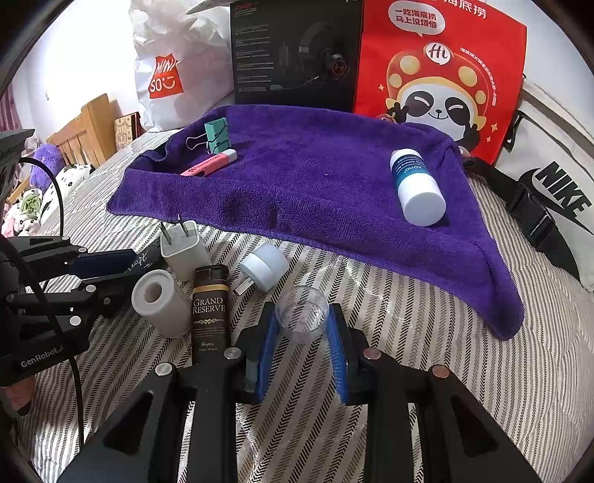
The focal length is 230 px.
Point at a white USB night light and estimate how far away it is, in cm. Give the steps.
Pixel: (264, 270)
Endpoints: (245, 258), (271, 287)
Size in pixels = √((271 − 245)² + (287 − 258)²) = 39 px
True size ≈ 2.2 cm
Depth = focal length × true size ÷ size in pixels = 230 × 2.2 ÷ 39 = 13.0 cm
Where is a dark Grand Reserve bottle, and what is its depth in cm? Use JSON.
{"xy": [209, 308], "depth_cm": 11.7}
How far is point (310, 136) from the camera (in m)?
0.269
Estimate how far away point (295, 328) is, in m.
0.119
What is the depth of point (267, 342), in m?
0.087
